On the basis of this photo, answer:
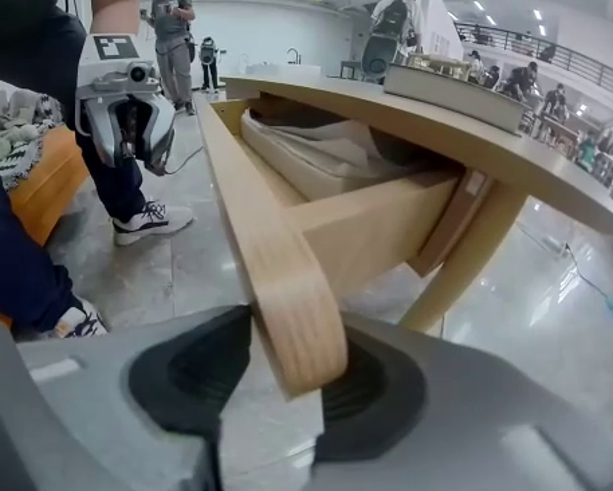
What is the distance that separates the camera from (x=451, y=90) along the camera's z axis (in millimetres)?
153

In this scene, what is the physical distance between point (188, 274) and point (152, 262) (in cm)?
13.7

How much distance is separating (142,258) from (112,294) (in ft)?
0.483

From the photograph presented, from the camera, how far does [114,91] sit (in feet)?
0.393

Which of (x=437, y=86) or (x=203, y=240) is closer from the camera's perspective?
(x=437, y=86)

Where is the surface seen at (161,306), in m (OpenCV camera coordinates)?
(-0.369, 0.174, 0.450)

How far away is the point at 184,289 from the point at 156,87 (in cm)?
48.5

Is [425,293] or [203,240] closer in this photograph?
[425,293]

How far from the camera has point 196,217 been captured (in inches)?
26.54

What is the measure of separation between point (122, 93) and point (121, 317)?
536mm

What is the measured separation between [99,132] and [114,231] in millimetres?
654

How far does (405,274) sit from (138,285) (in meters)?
0.780

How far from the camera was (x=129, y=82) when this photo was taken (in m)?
0.126

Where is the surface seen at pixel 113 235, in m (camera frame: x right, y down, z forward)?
(-0.687, -0.007, 0.540)

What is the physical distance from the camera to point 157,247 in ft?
1.839

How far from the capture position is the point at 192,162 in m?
0.995

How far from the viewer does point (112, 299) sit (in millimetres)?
421

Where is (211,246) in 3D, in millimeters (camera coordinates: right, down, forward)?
(-301, 9, 603)

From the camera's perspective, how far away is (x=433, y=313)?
0.686ft

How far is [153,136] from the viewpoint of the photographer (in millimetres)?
138
